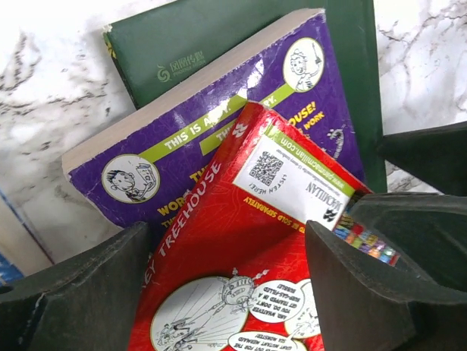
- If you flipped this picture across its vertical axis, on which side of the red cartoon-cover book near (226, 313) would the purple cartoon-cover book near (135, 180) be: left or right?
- Right
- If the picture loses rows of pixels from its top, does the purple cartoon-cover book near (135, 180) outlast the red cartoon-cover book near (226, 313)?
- No
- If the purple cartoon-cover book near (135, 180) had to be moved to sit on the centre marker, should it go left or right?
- Right
